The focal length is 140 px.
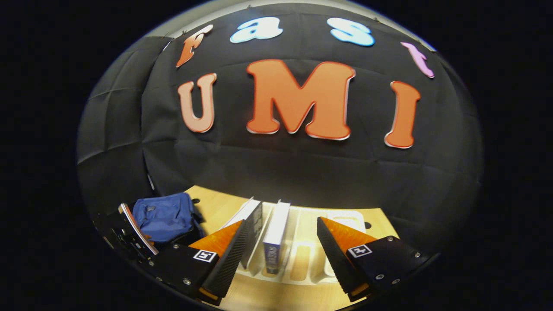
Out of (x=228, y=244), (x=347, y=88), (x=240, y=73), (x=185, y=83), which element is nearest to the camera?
(x=228, y=244)

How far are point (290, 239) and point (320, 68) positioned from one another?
0.65 m

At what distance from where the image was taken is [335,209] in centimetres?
61.2

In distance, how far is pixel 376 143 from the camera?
0.41 m

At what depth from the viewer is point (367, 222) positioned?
1.548 ft

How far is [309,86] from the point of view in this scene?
1.243 feet

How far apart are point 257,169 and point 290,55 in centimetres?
53.1

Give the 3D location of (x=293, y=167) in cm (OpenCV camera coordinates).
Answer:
(6.1, 3.8, 54.7)

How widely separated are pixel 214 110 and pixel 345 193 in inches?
27.41

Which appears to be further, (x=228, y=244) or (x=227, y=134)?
(x=227, y=134)

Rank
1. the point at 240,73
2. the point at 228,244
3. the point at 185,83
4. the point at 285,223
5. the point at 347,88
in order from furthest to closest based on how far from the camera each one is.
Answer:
the point at 185,83 → the point at 240,73 → the point at 347,88 → the point at 285,223 → the point at 228,244

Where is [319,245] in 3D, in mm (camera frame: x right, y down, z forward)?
(139, 330, 367)

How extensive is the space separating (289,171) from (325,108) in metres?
0.30

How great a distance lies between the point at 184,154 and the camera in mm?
665

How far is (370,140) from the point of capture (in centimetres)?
41.2

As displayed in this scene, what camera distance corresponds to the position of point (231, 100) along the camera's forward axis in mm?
466

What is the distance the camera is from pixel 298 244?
0.38m

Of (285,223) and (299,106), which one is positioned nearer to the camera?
(285,223)

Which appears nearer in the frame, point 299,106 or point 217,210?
point 299,106

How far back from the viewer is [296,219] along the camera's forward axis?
37.6 cm

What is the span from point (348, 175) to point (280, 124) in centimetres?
34.8

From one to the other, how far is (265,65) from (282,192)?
60.0 centimetres

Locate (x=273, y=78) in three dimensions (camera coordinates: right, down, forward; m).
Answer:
(-0.015, -0.307, 0.391)
